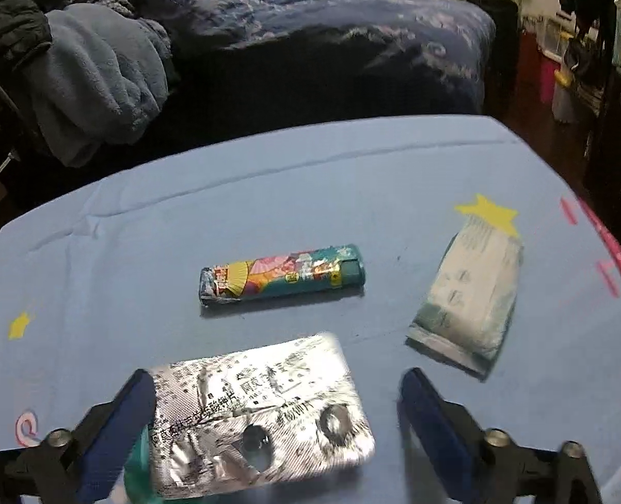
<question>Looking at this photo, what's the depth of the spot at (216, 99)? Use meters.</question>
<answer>0.654 m</answer>
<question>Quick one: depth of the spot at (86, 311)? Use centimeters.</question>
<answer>15.0 cm</answer>
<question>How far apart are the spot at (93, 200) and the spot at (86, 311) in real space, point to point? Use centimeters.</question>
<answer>12.4 cm</answer>
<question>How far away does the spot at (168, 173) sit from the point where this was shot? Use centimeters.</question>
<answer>23.6 cm</answer>
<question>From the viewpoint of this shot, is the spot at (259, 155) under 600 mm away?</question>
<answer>Yes</answer>
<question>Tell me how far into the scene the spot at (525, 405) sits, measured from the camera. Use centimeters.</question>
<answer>10.5 cm</answer>
